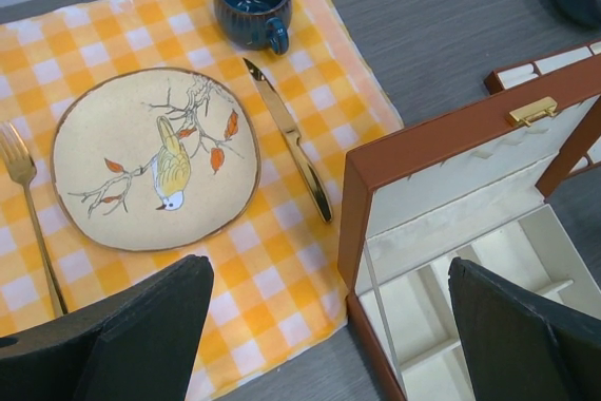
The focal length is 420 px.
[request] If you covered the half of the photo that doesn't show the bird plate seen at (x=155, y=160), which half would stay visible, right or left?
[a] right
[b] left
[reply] [b]
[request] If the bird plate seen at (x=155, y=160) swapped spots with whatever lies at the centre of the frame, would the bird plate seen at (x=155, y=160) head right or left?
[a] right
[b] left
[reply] [a]
